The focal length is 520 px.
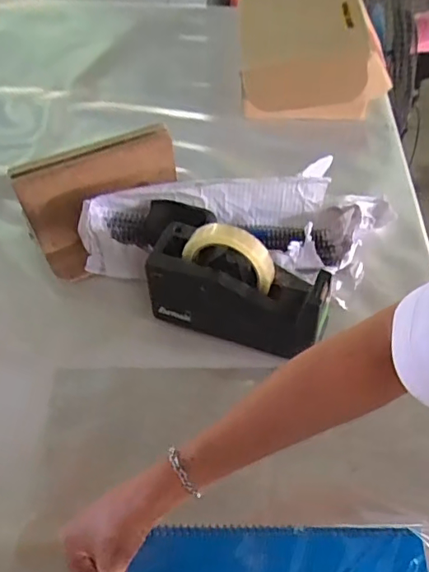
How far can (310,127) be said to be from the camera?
91.5 cm

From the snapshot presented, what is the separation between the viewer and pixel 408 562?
0.383 metres

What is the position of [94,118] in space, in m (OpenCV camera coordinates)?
(-0.178, -0.237, 0.891)

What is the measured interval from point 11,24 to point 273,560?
3.480 feet

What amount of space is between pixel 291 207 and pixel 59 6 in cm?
63.2

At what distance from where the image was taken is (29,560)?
1.482 feet

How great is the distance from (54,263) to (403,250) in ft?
1.472

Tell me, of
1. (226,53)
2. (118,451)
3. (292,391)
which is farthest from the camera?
(226,53)

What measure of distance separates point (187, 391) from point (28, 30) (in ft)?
2.678

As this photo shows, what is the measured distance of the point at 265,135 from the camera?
0.879 m

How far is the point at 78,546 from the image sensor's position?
0.403 m

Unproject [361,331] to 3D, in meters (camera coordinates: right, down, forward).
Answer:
(0.108, 0.036, 0.377)

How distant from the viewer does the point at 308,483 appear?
1.657 feet

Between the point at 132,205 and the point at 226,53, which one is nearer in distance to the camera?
the point at 132,205

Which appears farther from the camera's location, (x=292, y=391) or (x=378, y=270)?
(x=378, y=270)

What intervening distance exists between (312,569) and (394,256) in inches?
17.47

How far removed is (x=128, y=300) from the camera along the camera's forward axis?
0.656 metres

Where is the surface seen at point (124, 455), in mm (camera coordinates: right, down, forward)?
(-90, 172, 507)

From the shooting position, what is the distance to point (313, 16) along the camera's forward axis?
2.945 feet

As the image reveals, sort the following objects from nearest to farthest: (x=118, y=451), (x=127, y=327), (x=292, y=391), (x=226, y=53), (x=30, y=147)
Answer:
(x=292, y=391)
(x=118, y=451)
(x=127, y=327)
(x=30, y=147)
(x=226, y=53)

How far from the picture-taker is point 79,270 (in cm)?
68.5

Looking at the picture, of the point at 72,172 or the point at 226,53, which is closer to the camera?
the point at 72,172

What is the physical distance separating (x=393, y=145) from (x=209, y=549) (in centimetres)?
66.7
